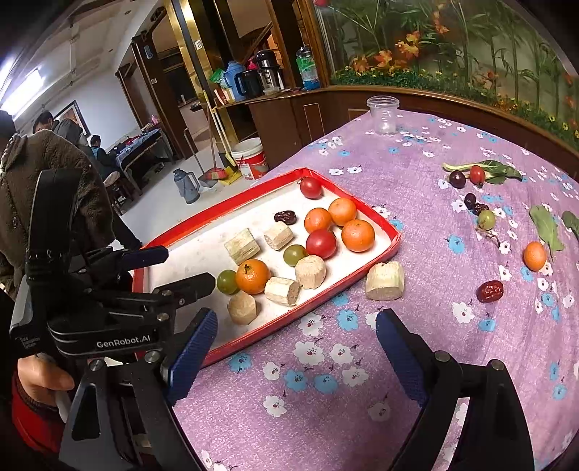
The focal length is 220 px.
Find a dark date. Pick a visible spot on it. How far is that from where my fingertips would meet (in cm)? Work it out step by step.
Where the fingertips would meet: at (297, 310), depth ≈ 12.9 cm
Dark date: at (286, 216), depth ≈ 28.0 cm
Ahead = object depth - fingertip depth = 28.0 - 12.9 = 15.1 cm
Right of the fingertips ≈ -1.3 cm
Down from the fingertips ≈ -7.8 cm
Straight-line distance = √(ahead² + right² + down²) = √(15.1² + (-1.3)² + (-7.8)²) = 17.0 cm
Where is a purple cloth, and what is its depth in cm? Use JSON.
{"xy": [274, 406], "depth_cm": 15.3}
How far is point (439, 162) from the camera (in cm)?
32.8
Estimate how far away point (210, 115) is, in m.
1.719
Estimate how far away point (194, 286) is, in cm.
14.8
